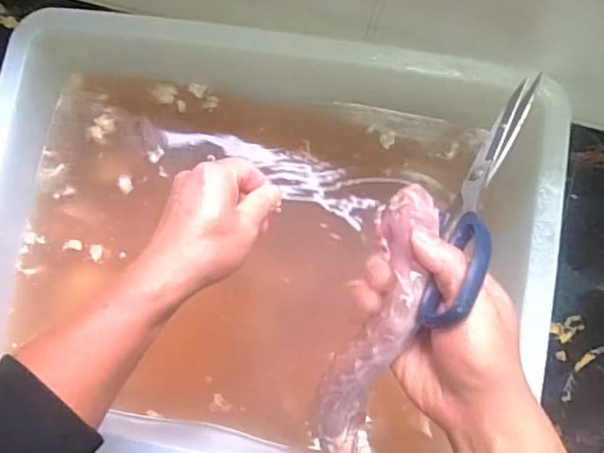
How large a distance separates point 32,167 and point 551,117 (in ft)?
1.530

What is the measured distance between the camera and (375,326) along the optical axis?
0.367m

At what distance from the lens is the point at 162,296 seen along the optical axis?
345 mm

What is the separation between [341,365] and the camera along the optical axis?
0.385 m

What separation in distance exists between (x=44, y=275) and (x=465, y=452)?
15.95 inches

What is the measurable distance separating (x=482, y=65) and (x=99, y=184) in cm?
36.7

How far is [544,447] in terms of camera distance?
327mm

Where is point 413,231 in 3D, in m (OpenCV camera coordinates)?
(0.065, 0.004, 0.350)

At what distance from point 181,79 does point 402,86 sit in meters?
0.211

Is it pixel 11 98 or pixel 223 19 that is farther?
pixel 223 19

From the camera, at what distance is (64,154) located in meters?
0.534

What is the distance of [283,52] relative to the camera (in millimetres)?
535

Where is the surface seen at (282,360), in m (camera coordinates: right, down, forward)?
(-0.021, 0.131, 0.524)

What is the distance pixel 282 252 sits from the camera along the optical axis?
52.7cm

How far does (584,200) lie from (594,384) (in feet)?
0.645

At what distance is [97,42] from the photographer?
51.5 cm

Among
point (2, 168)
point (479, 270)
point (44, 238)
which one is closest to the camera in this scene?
point (479, 270)

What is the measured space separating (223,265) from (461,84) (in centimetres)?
28.9

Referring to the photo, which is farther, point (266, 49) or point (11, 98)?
point (266, 49)

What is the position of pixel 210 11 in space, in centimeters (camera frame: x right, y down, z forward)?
(-9.7, -21.7, 57.1)

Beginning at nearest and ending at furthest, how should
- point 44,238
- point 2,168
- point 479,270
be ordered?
point 479,270, point 2,168, point 44,238

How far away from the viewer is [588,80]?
52.6 cm

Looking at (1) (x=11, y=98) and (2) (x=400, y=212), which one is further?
(1) (x=11, y=98)
